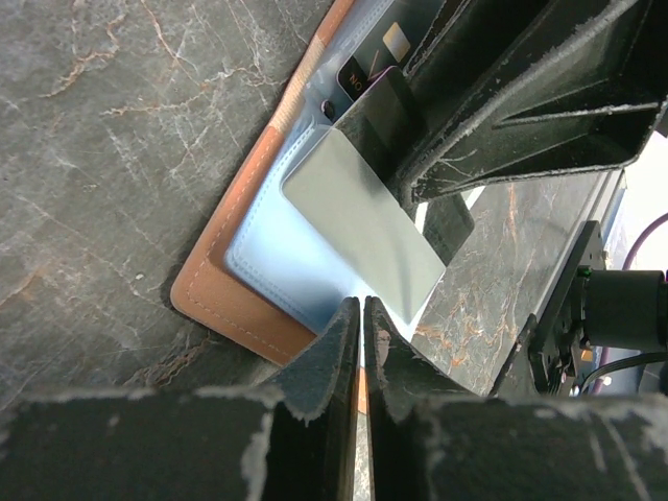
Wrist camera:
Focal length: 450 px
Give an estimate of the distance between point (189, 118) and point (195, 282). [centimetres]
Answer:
4.3 cm or so.
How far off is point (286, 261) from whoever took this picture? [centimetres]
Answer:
Roughly 13.6 cm.
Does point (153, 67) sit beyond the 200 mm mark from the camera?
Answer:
No.
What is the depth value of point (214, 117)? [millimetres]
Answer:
The depth is 126 mm.
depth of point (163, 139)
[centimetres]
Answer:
Approximately 11.6 cm.
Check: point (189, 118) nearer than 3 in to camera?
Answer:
No.
